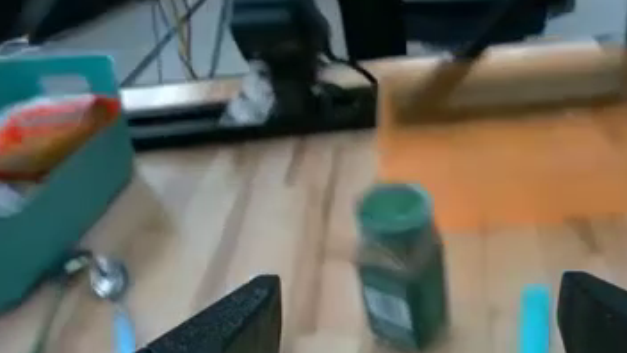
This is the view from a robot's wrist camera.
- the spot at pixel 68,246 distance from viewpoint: 531 millimetres
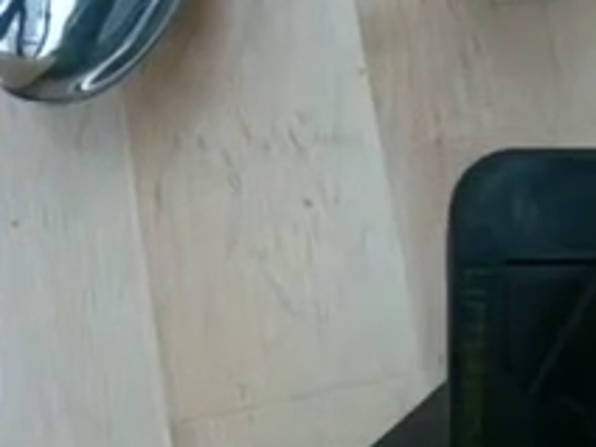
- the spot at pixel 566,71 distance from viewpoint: 157 millimetres
